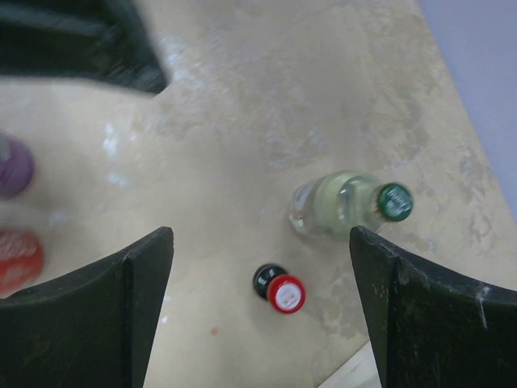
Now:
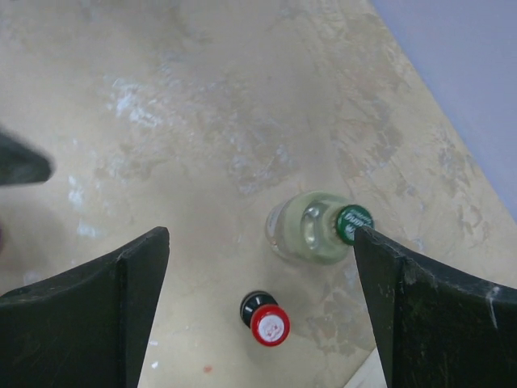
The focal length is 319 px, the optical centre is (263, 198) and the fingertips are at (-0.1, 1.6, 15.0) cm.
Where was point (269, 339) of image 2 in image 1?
[284, 307]
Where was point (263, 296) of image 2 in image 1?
[277, 269]
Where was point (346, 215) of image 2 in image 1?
[389, 192]
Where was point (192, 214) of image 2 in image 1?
[220, 180]
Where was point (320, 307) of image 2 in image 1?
[328, 289]
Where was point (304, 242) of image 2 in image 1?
[336, 218]
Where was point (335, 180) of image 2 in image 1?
[360, 170]
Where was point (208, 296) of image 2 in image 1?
[224, 261]
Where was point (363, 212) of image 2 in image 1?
[406, 191]
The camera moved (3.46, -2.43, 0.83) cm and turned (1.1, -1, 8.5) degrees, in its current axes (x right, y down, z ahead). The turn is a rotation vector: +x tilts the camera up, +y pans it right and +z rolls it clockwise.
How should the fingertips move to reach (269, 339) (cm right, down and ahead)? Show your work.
Match in image 1: (284, 307)
Lens distortion: small
With the camera's turn undone = (284, 307) rotated by (-1.1, 1, -8.5) degrees = (306, 309)
Disparity in x = 306 - 269 = 37 px
Pixels from centre = 306 - 263 = 43 px
Depth = (focal length * move right - pixels from centre * move ahead) / disparity = (319 * 3.46 - 43 * 0.83) / 37 = (1103.74 - 35.69) / 37 = 1068.05 / 37 = 28.9 cm
Right of the camera ≈ 0.5 cm
Down from the camera ≈ 12.9 cm
From the fingertips = (right, down, depth) - fingertips = (0.5, 12.9, 28.9) - (-0.1, 1.6, 15.0) = (0.6, 11.3, 13.9) cm
Would closing now pinch that exact spot? no
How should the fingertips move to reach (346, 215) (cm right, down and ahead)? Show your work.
Match in image 1: (389, 192)
Lens distortion: small
With the camera's turn undone = (389, 192) rotated by (-1.1, 1, -8.5) degrees = (394, 179)
Disparity in x = 394 - 346 = 48 px
Pixels from centre = 394 - 263 = 131 px
Depth = (focal length * move right - pixels from centre * move ahead) / disparity = (319 * 3.46 - 131 * 0.83) / 48 = (1103.74 - 108.73) / 48 = 995.01 / 48 = 20.7 cm
Right of the camera = (x - centre x) * depth / focal length = (346 - 263) * 20.7 / 319 = 5.4 cm
Down from the camera = (y - centre y) * depth / focal length = (215 - 198) * 20.7 / 319 = 1.1 cm
From the fingertips = (right, down, depth) - fingertips = (5.4, 1.1, 20.7) - (-0.1, 1.6, 15.0) = (5.5, -0.5, 5.7) cm
Would closing now pinch that exact spot? no
